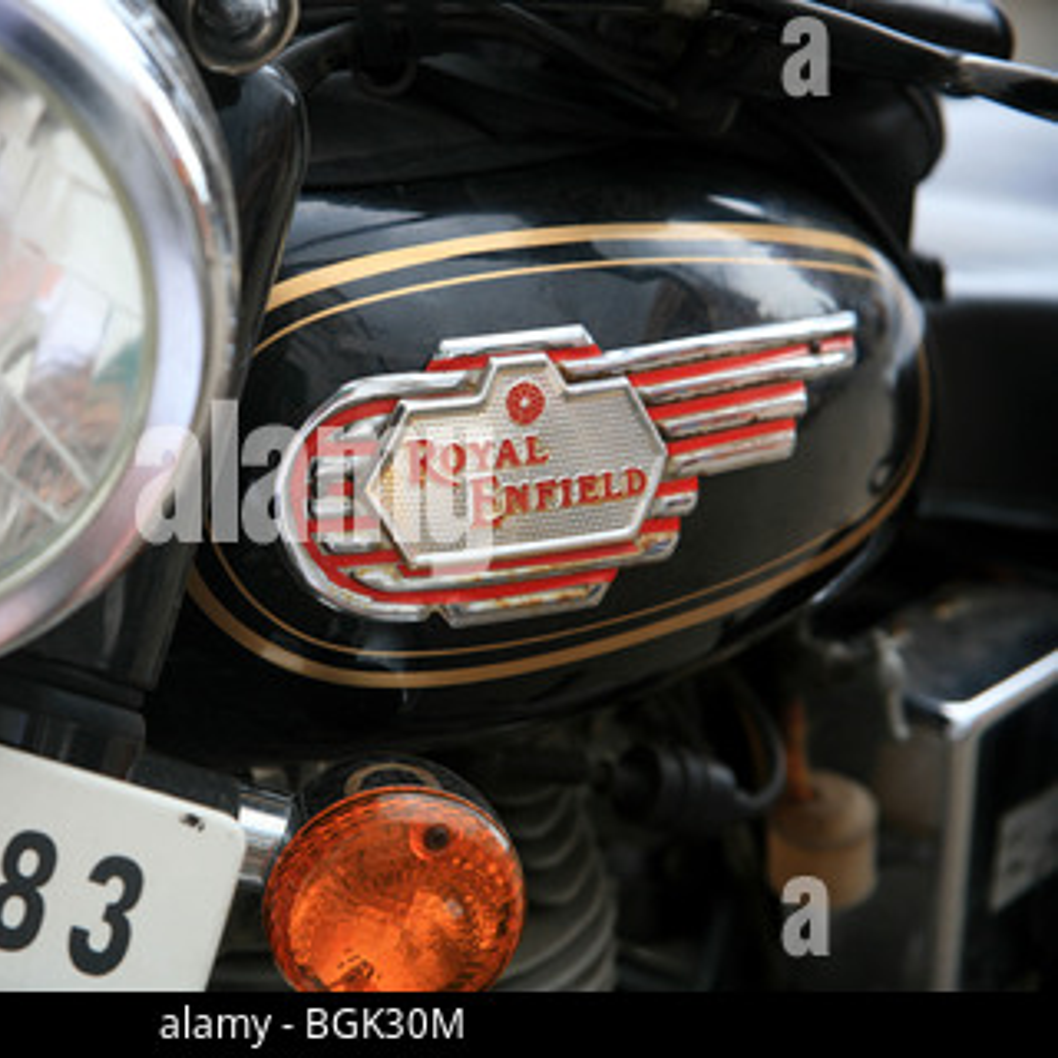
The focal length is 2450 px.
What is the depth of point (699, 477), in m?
0.785
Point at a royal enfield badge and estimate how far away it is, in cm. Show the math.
Pixel: (537, 461)
Edge pixels: (285, 540), (854, 355)
Size in pixels = √((854 - 285)² + (540 - 355)²) = 598 px
True size ≈ 18.2 cm
Depth = focal length · true size / size in pixels = 2450 · 18.2 / 598 = 74.6 cm
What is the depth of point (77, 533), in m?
0.634
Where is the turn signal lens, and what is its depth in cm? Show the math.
Pixel: (395, 897)
Edge pixels: (266, 910), (520, 881)
Size in pixels = √((520 - 266)² + (910 - 881)²) = 256 px
True size ≈ 7.4 cm
Depth = focal length · true size / size in pixels = 2450 · 7.4 / 256 = 70.8 cm
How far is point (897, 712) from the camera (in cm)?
98.7
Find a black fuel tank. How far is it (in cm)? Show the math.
Pixel: (474, 431)
Edge pixels: (150, 715), (891, 272)
Size in pixels = √((891 - 150)² + (715 - 272)²) = 863 px
True size ≈ 27.2 cm
Depth = focal length · true size / size in pixels = 2450 · 27.2 / 863 = 77.2 cm
